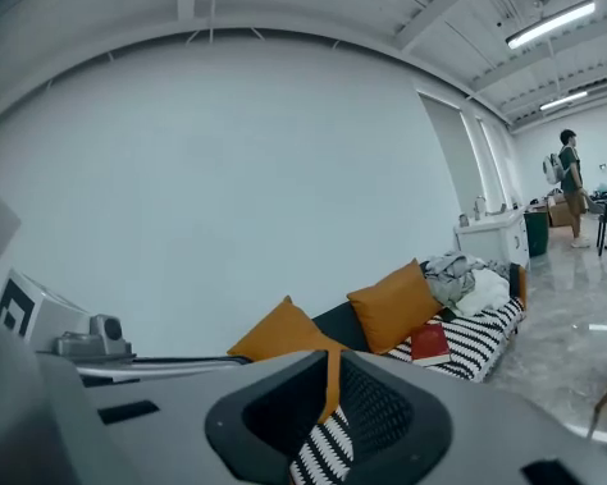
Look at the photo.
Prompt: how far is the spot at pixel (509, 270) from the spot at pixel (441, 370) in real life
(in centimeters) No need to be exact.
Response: Just about 82 centimeters.

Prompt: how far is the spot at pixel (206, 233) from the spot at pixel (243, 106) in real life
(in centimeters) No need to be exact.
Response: Just about 78 centimeters.

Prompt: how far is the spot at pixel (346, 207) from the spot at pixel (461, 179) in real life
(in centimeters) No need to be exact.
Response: Just about 197 centimeters.

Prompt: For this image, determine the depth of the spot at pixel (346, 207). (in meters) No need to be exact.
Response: Close to 1.16 meters.

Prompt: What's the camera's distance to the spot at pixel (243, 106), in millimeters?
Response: Close to 1059 millimeters.

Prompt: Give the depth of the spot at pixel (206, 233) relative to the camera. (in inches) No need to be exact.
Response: About 37 inches from the camera.

